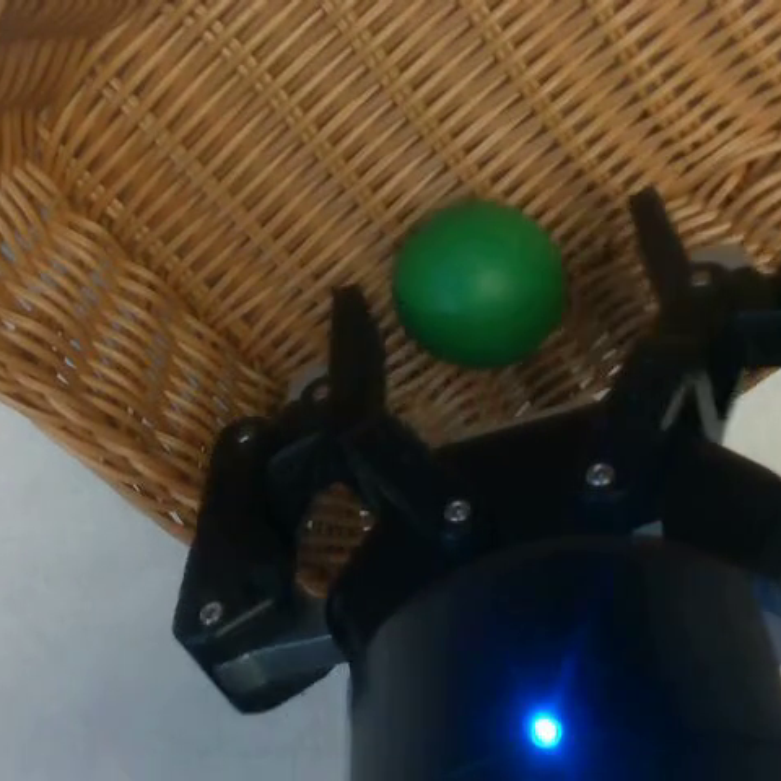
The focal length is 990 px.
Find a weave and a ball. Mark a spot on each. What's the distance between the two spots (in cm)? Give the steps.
Weave: at (103, 196), depth ≈ 26.5 cm
Ball: at (480, 280), depth ≈ 23.3 cm
Gap across the image ≈ 10.1 cm
Depth gap = 26.5 - 23.3 = 3.2 cm
Straight-line distance = sqrt(gap across the image^2 + depth gap^2) = sqrt(10.1^2 + 3.2^2) = 10.6 cm
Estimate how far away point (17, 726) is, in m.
0.394
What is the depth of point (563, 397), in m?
0.268
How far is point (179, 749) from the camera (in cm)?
40.1
